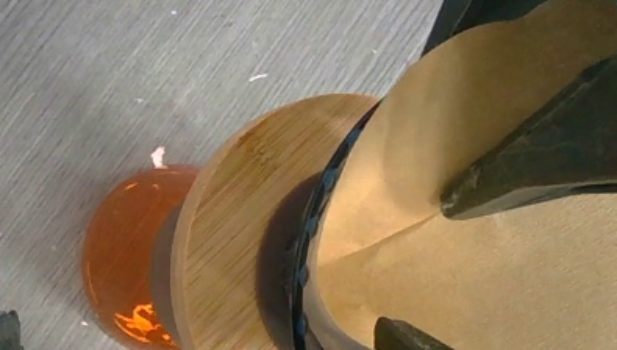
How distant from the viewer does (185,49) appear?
0.320 meters

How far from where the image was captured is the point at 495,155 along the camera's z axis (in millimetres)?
140

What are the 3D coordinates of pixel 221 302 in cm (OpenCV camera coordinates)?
(-2.2, 3.2, 16.9)

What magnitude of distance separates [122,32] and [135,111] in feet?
0.119

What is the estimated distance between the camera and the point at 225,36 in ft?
1.087

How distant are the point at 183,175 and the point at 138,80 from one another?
4.8 cm

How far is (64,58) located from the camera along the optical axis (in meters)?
0.291

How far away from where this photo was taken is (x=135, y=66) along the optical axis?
30.7 centimetres

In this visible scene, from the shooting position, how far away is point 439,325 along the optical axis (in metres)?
0.171

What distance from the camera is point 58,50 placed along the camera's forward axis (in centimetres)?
29.0

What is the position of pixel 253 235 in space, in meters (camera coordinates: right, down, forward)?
(-0.014, 0.016, 0.174)

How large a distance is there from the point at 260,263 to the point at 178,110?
159 mm

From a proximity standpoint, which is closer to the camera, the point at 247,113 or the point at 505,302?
the point at 505,302

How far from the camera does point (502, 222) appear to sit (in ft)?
0.558

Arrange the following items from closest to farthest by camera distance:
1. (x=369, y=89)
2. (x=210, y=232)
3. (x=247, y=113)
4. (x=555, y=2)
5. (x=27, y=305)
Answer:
(x=555, y=2) → (x=210, y=232) → (x=27, y=305) → (x=247, y=113) → (x=369, y=89)

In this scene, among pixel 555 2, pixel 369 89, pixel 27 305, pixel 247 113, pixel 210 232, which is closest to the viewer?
pixel 555 2

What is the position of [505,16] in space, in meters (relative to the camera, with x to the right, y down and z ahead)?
(0.037, -0.030, 0.141)

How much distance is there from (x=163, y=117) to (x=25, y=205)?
0.246 feet

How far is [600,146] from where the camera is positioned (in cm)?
10.7

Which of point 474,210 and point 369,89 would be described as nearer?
point 474,210

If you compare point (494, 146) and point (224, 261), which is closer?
point (494, 146)

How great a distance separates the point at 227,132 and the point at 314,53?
0.210ft
